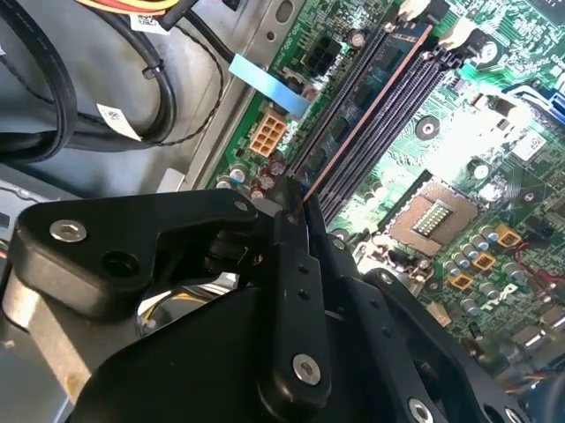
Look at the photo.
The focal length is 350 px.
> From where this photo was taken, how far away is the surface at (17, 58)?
16.2 cm
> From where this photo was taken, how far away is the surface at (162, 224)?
8.4 cm
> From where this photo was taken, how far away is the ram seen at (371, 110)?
15.9 cm
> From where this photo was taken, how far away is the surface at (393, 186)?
18.6 cm
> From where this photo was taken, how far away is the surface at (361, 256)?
20.2 cm
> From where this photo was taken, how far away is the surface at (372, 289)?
9.7 cm
